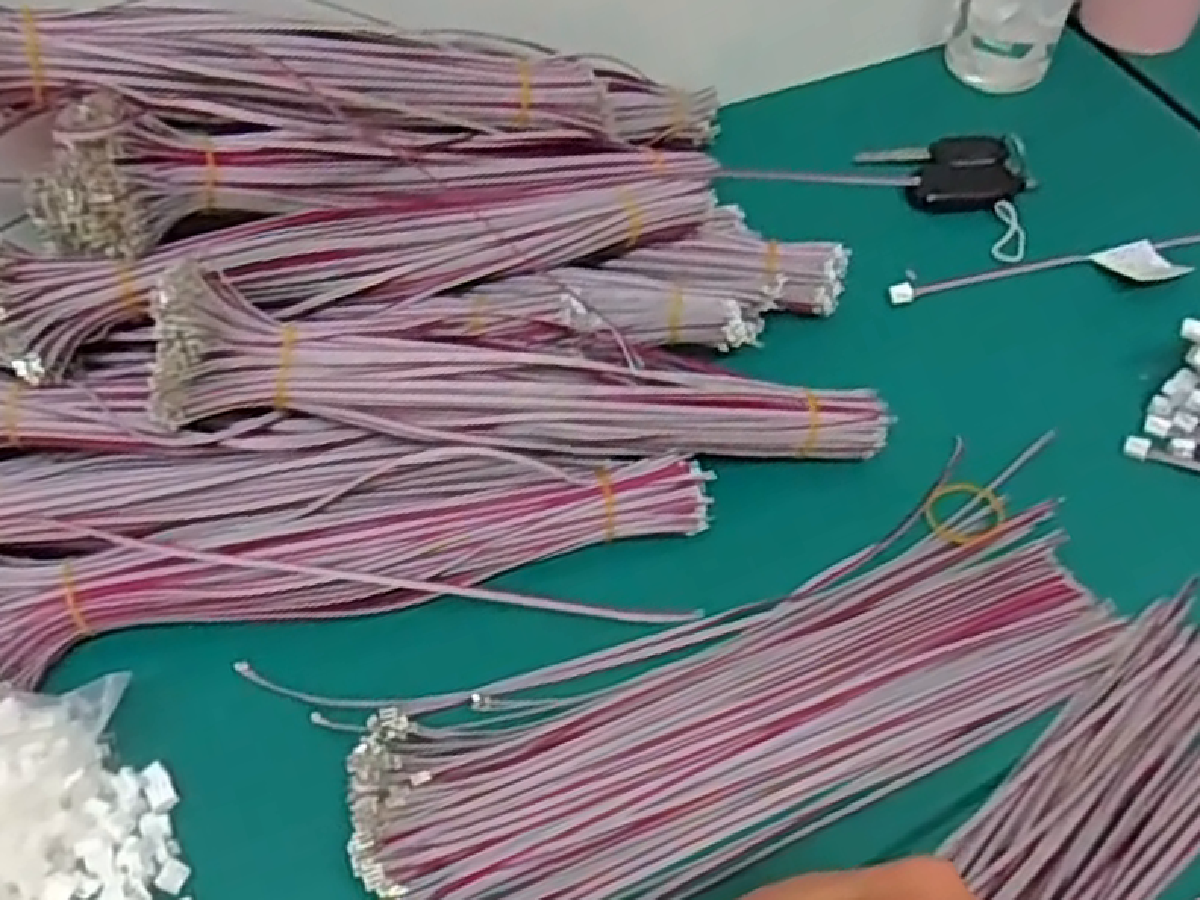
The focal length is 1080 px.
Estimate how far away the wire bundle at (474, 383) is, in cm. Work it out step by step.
Edges: (155, 351), (885, 402)
Real size ~ 29.2 cm
Size in the image = sqrt((885 - 155)**2 + (402 - 351)**2) = 732 px
Distance from the camera = focal length * real size / size in the image = 1080 * 29.2 / 732 = 43.1 cm
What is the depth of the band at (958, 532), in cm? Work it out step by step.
Edges: (921, 512), (1006, 512)
Real size ~ 3.6 cm
Size in the image = 1006 - 921 = 85 px
Distance from the camera = focal length * real size / size in the image = 1080 * 3.6 / 85 = 45.7 cm
